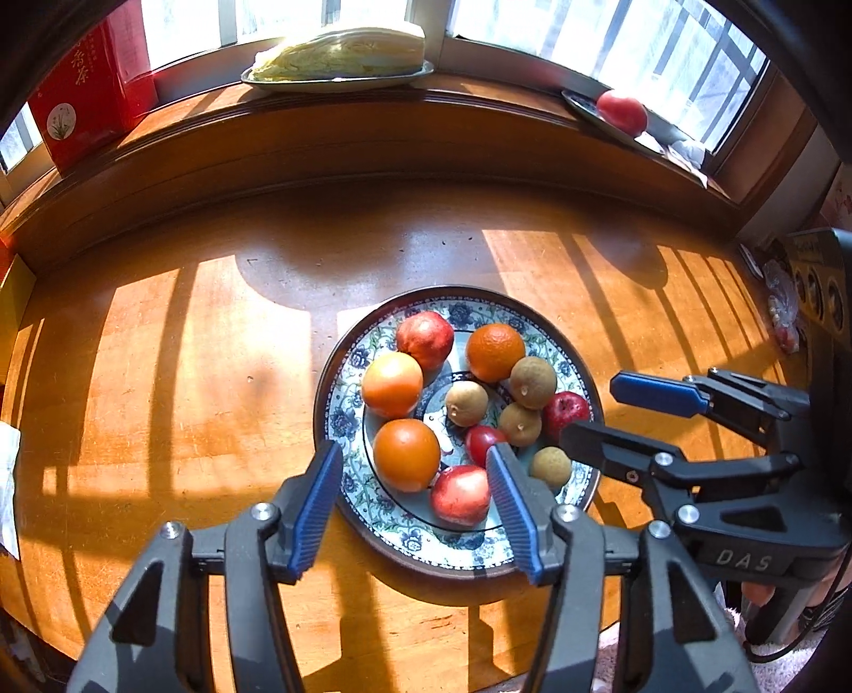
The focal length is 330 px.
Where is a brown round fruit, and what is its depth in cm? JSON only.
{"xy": [533, 376], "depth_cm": 15.9}
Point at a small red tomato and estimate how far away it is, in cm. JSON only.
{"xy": [480, 438], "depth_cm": 17.1}
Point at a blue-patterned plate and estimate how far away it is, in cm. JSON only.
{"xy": [400, 523], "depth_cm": 15.6}
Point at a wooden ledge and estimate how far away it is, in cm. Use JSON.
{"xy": [235, 140], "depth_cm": 20.4}
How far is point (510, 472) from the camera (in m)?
0.095
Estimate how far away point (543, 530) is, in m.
0.068
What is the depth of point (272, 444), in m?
0.173
